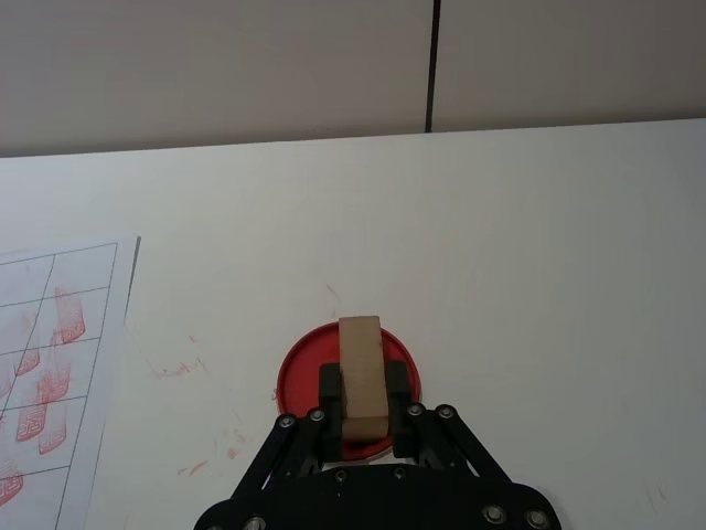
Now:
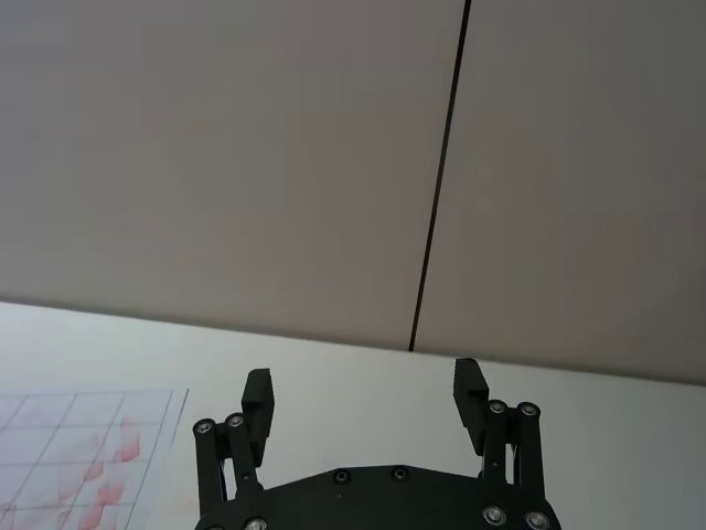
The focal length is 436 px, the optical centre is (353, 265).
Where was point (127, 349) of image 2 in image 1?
[48, 201]
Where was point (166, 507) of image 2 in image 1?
[132, 392]
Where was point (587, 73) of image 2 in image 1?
out of view
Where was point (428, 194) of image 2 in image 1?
out of view
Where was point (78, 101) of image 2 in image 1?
out of view
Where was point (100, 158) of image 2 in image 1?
out of view
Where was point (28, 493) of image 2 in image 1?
out of view
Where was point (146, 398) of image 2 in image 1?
[83, 258]
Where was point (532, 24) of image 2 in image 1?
out of view
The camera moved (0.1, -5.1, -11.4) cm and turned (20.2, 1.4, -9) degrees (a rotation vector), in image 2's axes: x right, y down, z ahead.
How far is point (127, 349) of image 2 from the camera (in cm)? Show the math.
Match in image 1: (48, 201)
Lens distortion: small
With the camera's turn undone = (48, 201) rotated by (-20.2, -1.4, 9) degrees = (36, 307)
Disparity in x = 36 - 127 = -91 px
Pixels from centre = 36 - 353 = -317 px
Depth = (focal length × move right - pixels from centre × move ahead) / disparity = (436 × 0.1 - (-317) × (-11.4)) / (-91) = (43.6 - 3613.8) / (-91) = -3570.2 / (-91) = 39.2 cm
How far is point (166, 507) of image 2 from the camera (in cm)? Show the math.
Match in image 1: (132, 392)
Lens distortion: small
With the camera's turn undone = (132, 392) rotated by (-20.2, -1.4, 9) degrees = (44, 541)
Disparity in x = 44 - 166 = -122 px
Pixels from centre = 44 - 353 = -309 px
Depth = (focal length × move right - pixels from centre × move ahead) / disparity = (436 × 0.1 - (-309) × (-11.4)) / (-122) = (43.6 - 3522.6) / (-122) = -3479 / (-122) = 28.5 cm
